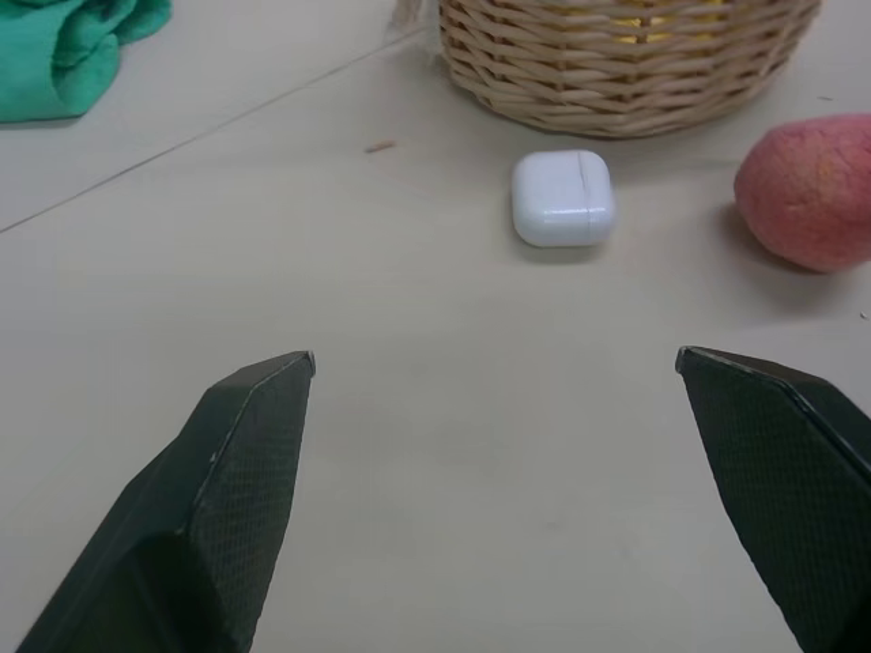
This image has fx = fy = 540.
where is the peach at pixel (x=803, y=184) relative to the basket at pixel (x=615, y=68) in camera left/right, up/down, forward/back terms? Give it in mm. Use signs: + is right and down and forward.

[54, 64, -44]

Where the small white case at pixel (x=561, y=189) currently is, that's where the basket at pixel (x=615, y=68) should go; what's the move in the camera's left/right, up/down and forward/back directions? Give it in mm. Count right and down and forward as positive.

[-27, 57, -9]

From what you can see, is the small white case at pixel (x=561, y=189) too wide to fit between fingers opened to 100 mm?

Nope.

